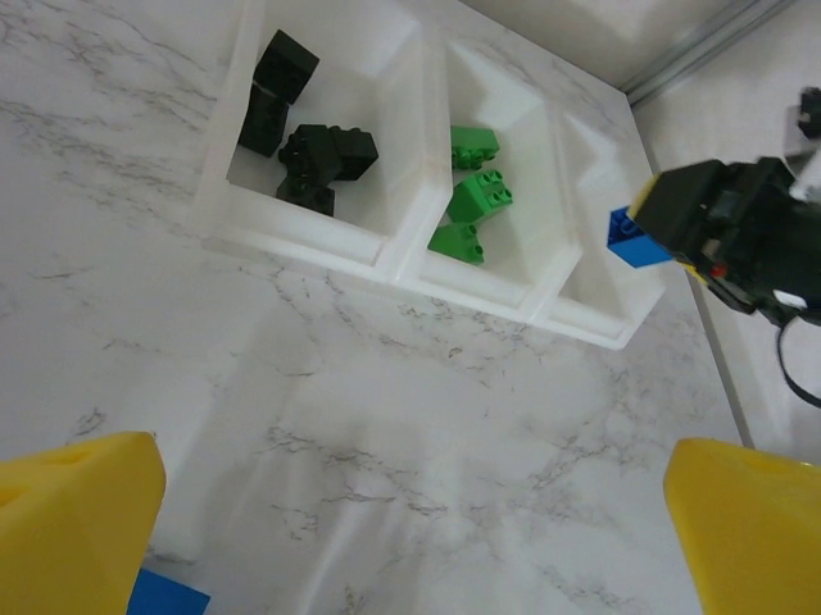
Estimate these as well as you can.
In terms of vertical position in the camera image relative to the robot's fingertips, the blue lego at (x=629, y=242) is further up.
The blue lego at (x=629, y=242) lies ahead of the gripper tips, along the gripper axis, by 27.2 cm.
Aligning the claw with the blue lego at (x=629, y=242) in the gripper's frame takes 15.4 cm to the right and 6.6 cm down.
